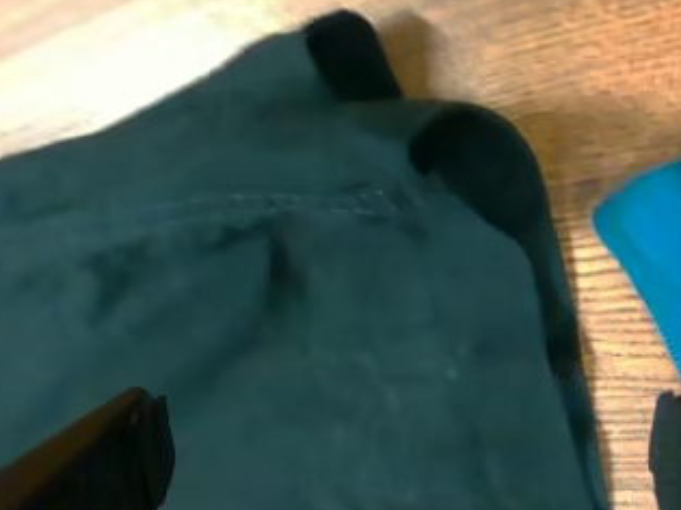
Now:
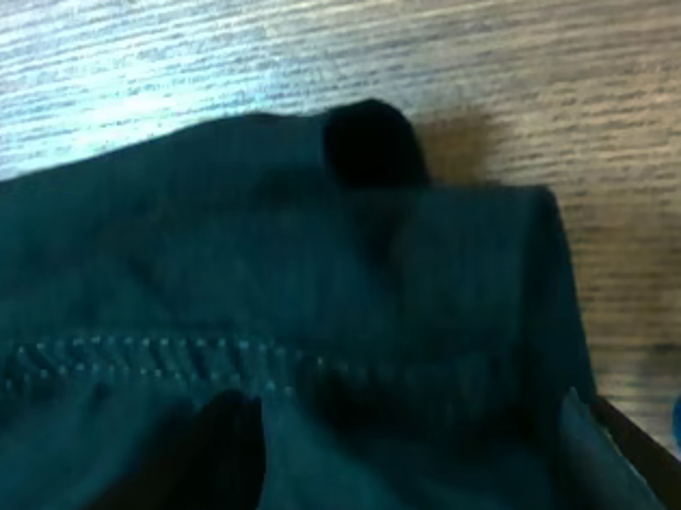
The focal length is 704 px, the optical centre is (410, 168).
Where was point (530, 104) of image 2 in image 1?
[490, 41]
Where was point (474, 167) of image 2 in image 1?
[458, 85]
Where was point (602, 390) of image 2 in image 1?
[552, 215]
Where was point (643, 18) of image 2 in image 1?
out of view
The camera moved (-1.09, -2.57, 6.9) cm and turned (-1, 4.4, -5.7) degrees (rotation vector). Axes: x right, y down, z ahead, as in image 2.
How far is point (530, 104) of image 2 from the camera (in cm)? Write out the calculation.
Same point in image 1: (490, 41)
Lens distortion: small
Corrected for the turn = (490, 41) rotated by (1, -4.4, 5.7) degrees = (449, 35)
Parallax in x = 449 − 530 = -81 px
Pixels from centre = 449 − 410 = 39 px
Depth = (focal length × move right − pixels from centre × move ahead) / parallax = (704 × (-1.09) − 39 × 6.9) / (-81) = (-767.36 − 269.1) / (-81) = -1036.46 / (-81) = 12.8 cm
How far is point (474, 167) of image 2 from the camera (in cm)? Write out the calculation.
Same point in image 1: (458, 85)
Lens distortion: small
Corrected for the turn = (458, 85) rotated by (1, -4.4, 5.7) degrees = (413, 75)
Parallax in y = 75 − 167 = -92 px
Pixels from centre = 75 − 168 = -93 px
Depth = (focal length × move down − pixels from centre × move ahead) / parallax = (704 × (-2.57) − (-93) × 6.9) / (-92) = (-1809.28 − (-641.7)) / (-92) = -1167.58 / (-92) = 12.7 cm
